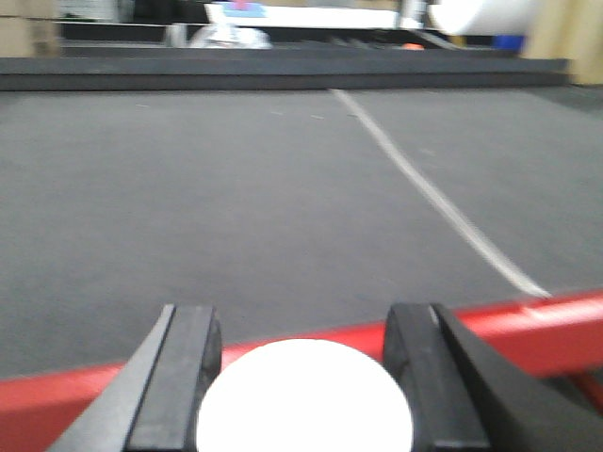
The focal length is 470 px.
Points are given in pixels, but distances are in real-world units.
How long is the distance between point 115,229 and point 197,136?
34.8 cm

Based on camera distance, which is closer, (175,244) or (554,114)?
(175,244)

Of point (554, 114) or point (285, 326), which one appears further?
point (554, 114)

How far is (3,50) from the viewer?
1267 millimetres

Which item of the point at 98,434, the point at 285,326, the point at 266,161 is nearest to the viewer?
the point at 98,434

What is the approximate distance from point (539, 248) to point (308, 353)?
64.1 cm

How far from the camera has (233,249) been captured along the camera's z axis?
0.61 metres

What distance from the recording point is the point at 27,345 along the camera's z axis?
0.44 meters

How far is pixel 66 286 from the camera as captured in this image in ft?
1.72

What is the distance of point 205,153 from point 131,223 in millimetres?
250

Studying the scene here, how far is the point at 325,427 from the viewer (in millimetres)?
79

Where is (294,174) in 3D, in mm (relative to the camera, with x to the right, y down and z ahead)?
(-12, -63, 805)

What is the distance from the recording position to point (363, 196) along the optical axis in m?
0.75

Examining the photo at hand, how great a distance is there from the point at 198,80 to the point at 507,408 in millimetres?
1207

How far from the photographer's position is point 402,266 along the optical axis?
594 mm

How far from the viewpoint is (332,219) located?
684mm

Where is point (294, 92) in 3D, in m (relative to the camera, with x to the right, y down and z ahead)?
(-0.018, -0.315, 1.239)
